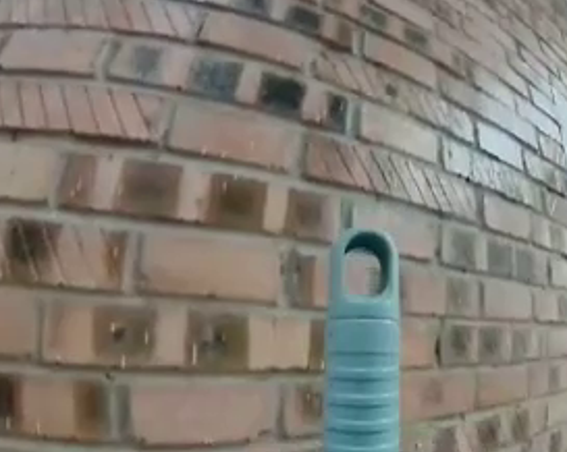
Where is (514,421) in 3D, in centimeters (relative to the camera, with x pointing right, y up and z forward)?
(30.6, -26.3, 29.3)

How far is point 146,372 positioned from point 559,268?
595mm

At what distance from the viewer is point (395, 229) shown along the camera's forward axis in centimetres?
31.4

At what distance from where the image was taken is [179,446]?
21.2cm

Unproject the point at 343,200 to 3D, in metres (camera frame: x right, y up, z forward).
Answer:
(0.058, 0.026, 0.307)

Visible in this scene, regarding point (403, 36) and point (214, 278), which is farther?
point (403, 36)

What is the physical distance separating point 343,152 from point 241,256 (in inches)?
5.86

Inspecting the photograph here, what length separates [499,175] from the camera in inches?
15.47

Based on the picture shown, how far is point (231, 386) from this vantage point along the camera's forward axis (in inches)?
9.24

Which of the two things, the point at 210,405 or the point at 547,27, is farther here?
the point at 547,27

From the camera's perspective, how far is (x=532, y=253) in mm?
377

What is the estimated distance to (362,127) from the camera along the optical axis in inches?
13.32

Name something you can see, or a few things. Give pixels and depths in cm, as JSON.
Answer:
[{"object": "mop handle", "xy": [360, 365], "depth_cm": 8.5}]

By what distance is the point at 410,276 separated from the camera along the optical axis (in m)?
0.304

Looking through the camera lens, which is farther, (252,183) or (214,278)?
(252,183)

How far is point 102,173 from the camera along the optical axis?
0.258 metres

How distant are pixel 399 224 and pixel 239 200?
0.537 feet

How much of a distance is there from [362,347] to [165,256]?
0.204m
